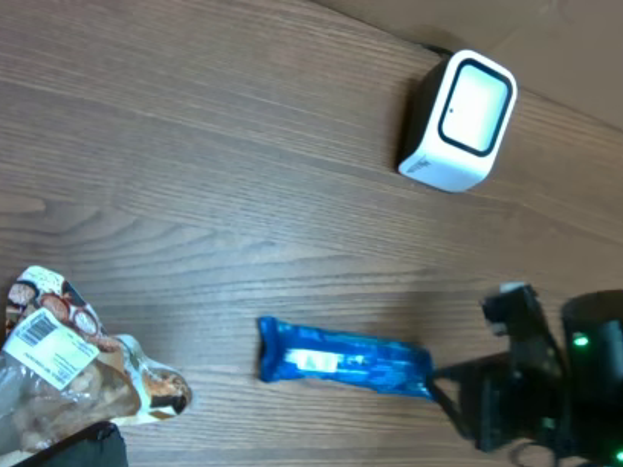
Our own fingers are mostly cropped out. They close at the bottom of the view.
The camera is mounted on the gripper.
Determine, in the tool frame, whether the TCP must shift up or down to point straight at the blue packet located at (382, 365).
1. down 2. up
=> 1. down
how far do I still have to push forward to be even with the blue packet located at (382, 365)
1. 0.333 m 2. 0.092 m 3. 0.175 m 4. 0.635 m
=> 1. 0.333 m
